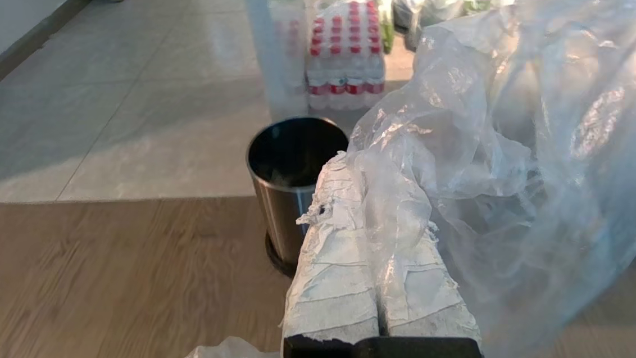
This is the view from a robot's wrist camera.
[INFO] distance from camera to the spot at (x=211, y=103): 51.0in
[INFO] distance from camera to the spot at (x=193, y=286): 32.4in
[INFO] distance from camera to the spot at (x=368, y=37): 44.6in
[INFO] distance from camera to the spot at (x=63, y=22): 73.4in
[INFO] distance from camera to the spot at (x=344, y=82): 45.1in
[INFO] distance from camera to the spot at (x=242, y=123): 47.5in
